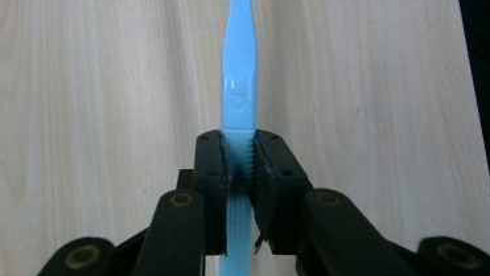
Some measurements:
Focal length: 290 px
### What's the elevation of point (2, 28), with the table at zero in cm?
0.0 cm

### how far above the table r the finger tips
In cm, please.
3.5 cm

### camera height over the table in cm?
14.9 cm

